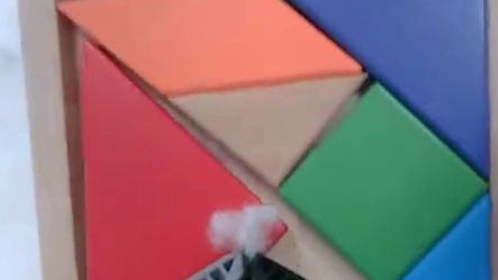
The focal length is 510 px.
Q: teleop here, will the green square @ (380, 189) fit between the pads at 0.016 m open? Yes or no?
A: No
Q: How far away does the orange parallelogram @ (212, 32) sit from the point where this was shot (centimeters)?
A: Somewhere near 12.1 cm.
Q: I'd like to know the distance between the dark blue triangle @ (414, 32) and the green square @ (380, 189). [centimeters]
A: Around 3.7 cm.
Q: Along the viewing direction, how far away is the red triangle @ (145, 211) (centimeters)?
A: 12.8 cm.
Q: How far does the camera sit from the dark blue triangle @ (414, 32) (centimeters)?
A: Roughly 11.5 cm.
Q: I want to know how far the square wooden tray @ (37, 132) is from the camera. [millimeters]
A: Looks like 135 mm.
